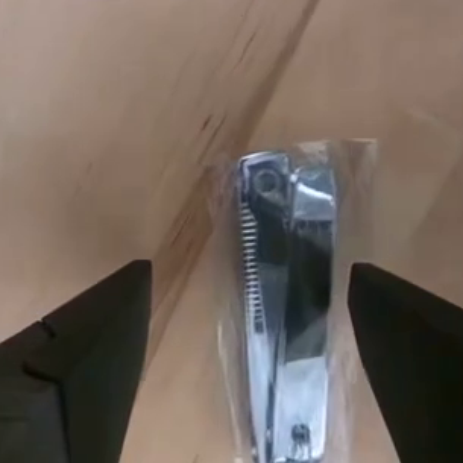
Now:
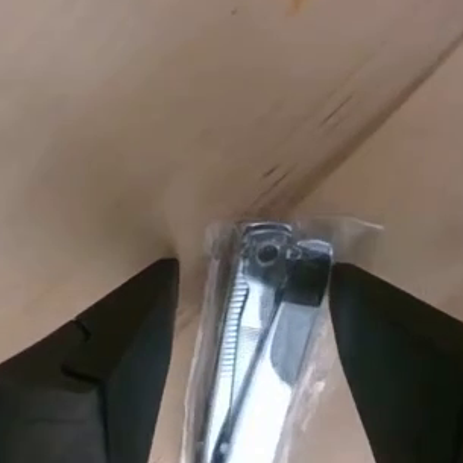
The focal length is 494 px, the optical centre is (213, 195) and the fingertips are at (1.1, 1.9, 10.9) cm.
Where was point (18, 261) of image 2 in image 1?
[4, 274]
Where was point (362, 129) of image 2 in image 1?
[278, 58]
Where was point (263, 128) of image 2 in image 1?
[185, 84]
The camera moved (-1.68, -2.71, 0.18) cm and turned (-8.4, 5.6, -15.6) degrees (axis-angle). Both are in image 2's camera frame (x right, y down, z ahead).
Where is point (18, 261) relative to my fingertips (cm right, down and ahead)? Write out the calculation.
In image 1: (4, 274)
Lens distortion: small
Corrected for the turn = (4, 274) rotated by (8.4, -5.6, 15.6) degrees = (-58, 136)
Shift in y = 136 - 261 = -125 px
Pixels from centre = 136 - 195 = -59 px
Depth = (focal length * move down - pixels from centre * move ahead) / shift = (494 * (-2.71) - (-59) * 0.18) / (-125) = (-1338.74 - (-10.62)) / (-125) = -1328.12 / (-125) = 10.6 cm
Right of the camera = (x - centre x) * depth / focal length = (18 - 213) * 10.6 / 494 = -4.2 cm
Down from the camera = (y - centre y) * depth / focal length = (261 - 195) * 10.6 / 494 = 1.4 cm
From the fingertips = (right, down, depth) - fingertips = (-4.2, 1.4, 10.6) - (1.1, 1.9, 10.9) = (-5.3, -0.5, -0.3) cm
Would the fingertips close on that exact spot? no
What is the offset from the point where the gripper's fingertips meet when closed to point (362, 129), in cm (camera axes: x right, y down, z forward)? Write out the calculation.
In image 1: (278, 58)
Lens distortion: small
Corrected for the turn = (278, 58) rotated by (8.4, -5.6, 15.6) degrees = (278, -3)
Shift in y = -3 - 129 = -132 px
Pixels from centre = -3 - 195 = -198 px
Depth = (focal length * move down - pixels from centre * move ahead) / shift = (494 * (-2.71) - (-198) * 0.18) / (-132) = (-1338.74 - (-35.64)) / (-132) = -1303.1 / (-132) = 9.9 cm
Right of the camera = (x - centre x) * depth / focal length = (362 - 213) * 9.9 / 494 = 3.0 cm
Down from the camera = (y - centre y) * depth / focal length = (129 - 195) * 9.9 / 494 = -1.3 cm
From the fingertips = (right, down, depth) - fingertips = (3.0, -1.3, 9.9) - (1.1, 1.9, 10.9) = (1.9, -3.2, -1.0) cm
Would the fingertips close on that exact spot? no
